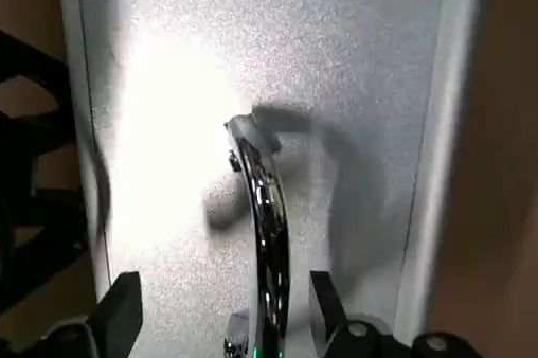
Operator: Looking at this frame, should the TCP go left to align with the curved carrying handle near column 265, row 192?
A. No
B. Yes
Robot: A. No
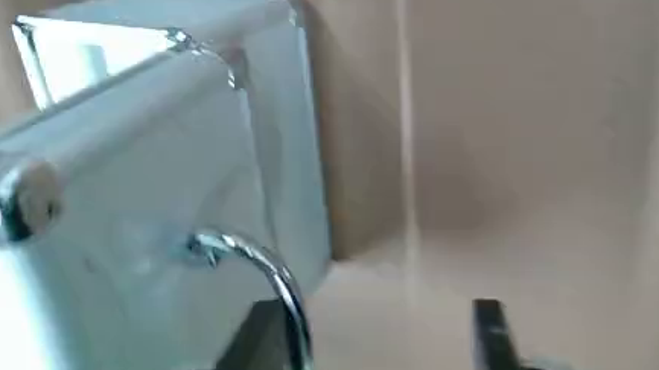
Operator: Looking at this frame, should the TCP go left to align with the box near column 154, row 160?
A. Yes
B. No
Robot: A. Yes
